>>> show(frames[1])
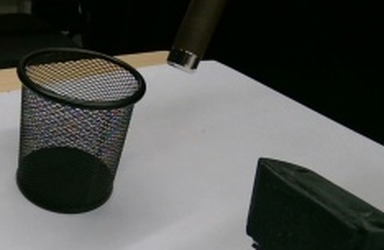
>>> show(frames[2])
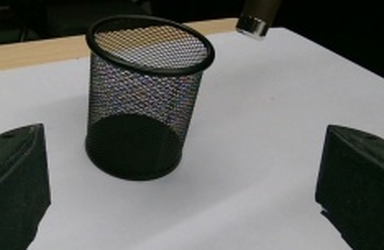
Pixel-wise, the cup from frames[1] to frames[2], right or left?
Right.
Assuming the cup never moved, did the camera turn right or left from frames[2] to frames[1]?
Right.
